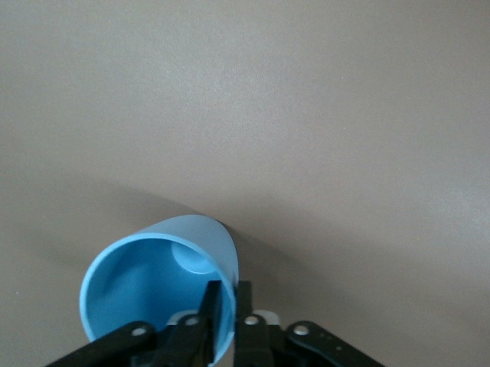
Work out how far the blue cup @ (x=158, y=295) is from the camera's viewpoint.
21 cm
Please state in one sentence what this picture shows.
The picture shows a light blue cup at the black jaws of a gripper, against a plain greyish surface.
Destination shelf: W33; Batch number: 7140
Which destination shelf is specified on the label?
Shelf W33
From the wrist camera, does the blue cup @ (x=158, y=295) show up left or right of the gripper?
left
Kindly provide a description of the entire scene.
A light blue, round cup lies on its side with its open end facing the lower left, and one jaw of a black gripper reaches inside it. The surrounding surface is plain and greyish-beige, with soft shadows near the cup. No other objects are visible on the surface.
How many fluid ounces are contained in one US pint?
One US pint contains 16 US fluid ounces.
